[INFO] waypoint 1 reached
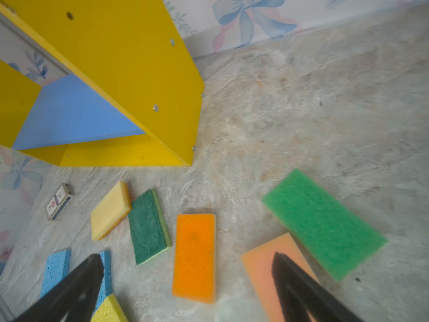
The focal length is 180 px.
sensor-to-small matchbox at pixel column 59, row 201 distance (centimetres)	45.2
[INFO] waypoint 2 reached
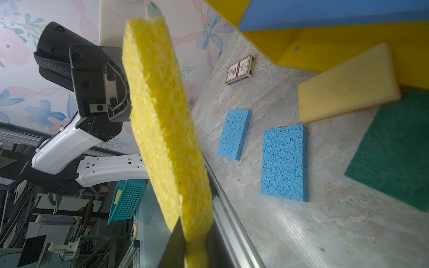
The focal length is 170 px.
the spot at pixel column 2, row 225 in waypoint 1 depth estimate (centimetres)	49.1
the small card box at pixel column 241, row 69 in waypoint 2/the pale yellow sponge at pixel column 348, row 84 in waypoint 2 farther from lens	small card box
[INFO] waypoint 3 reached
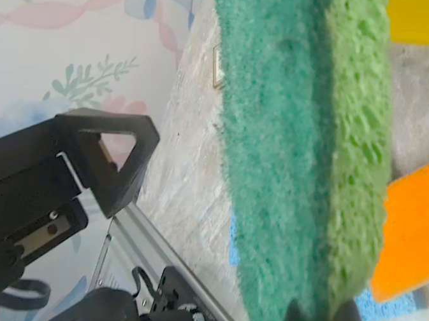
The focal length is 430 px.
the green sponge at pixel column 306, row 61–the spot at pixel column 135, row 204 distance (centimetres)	69.0
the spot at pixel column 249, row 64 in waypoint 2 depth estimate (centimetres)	45.7
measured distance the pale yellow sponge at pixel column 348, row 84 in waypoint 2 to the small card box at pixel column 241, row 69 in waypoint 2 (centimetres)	27.1
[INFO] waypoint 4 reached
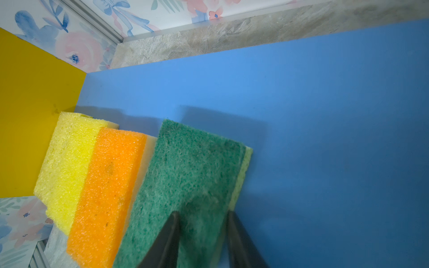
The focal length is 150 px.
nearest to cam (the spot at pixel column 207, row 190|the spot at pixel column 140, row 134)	spot at pixel column 207, row 190
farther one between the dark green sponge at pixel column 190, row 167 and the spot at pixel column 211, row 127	spot at pixel column 211, row 127
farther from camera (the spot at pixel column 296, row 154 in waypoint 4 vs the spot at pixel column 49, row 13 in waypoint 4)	spot at pixel column 49, row 13 in waypoint 4
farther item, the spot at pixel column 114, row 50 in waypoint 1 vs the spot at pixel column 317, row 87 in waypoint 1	spot at pixel column 317, row 87 in waypoint 1
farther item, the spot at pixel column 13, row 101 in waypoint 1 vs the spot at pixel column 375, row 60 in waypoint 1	spot at pixel column 13, row 101 in waypoint 1
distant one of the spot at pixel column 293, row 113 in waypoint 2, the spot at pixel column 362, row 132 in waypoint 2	spot at pixel column 293, row 113 in waypoint 2
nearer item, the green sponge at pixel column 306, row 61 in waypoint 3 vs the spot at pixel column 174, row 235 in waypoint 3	green sponge at pixel column 306, row 61 in waypoint 3
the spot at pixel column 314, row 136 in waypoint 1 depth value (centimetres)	31.0
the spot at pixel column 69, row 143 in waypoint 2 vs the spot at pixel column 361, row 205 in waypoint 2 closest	spot at pixel column 361, row 205 in waypoint 2
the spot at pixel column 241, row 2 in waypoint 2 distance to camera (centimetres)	29.7
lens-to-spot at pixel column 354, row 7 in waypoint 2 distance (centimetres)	16.4
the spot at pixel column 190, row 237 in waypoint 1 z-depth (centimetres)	29.8
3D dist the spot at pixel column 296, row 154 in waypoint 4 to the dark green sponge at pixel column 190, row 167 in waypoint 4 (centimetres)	6.4
